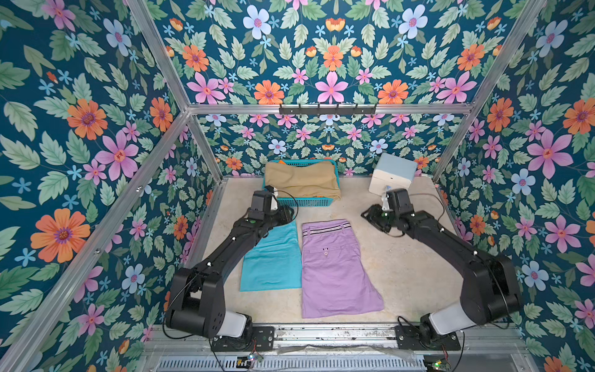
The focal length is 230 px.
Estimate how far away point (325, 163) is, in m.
1.146
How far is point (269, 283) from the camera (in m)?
0.859
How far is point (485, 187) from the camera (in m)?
0.916
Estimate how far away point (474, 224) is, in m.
0.975
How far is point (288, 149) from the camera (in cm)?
114.4
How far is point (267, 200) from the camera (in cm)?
69.6
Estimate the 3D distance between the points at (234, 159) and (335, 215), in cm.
60.0
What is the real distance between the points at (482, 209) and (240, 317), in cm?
98.8
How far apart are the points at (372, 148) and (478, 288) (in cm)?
81.7
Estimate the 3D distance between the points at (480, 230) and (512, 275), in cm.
57.9
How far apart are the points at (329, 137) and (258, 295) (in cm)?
75.0
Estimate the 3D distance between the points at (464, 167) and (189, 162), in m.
1.247
